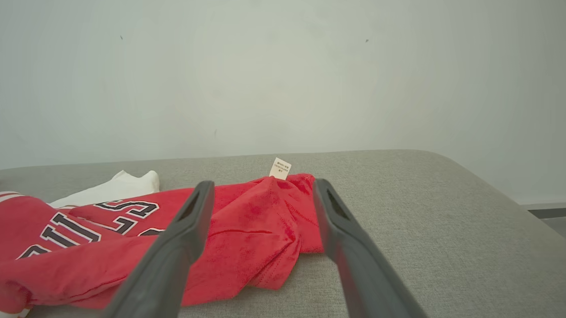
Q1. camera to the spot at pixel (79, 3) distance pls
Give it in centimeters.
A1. Approx. 55.2 centimeters

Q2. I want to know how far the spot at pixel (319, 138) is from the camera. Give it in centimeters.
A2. Approx. 67.0 centimeters

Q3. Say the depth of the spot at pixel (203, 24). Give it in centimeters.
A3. Approx. 57.2 centimeters

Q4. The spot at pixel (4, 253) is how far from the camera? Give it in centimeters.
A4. Approx. 19.9 centimeters

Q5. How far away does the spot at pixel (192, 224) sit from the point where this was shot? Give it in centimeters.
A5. Approx. 8.3 centimeters

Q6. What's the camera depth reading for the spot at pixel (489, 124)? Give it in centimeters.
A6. Approx. 65.8 centimeters

